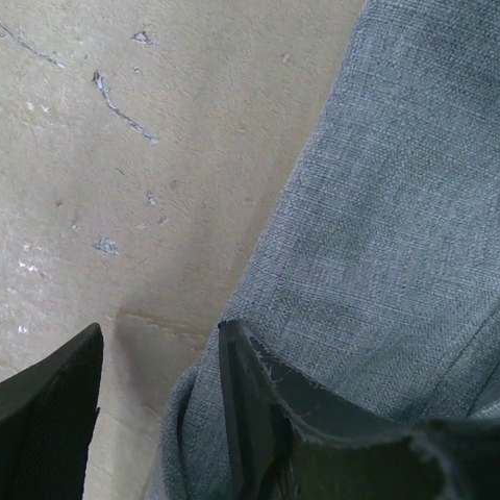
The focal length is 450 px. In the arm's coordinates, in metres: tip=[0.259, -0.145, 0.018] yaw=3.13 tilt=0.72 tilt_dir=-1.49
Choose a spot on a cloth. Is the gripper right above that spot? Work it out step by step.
Cloth: at (431, 291)
Going straight down, the gripper lands at: (171, 321)
Gap right in the picture: about 0.085 m
Gap up in the picture: about 0.015 m
Picture right, in the arm's axes = (cos(yaw), sin(yaw)) = (cos(3.13), sin(3.13)) = (-1.000, 0.012)
Picture up, in the arm's axes = (-sin(yaw), cos(yaw)) = (-0.012, -1.000)
Move = gap right * picture right + gap up * picture up = 0.085 * (-1.000, 0.012) + 0.015 * (-0.012, -1.000) = (-0.085, -0.014) m
Goal = tip + move = (0.259, -0.145) + (-0.085, -0.014) = (0.174, -0.159) m
Length of the move = sqrt((-0.085)^2 + (-0.014)^2) = 0.086 m
Lined up (within 0.02 m)? 0.086 >= 0.02, so no
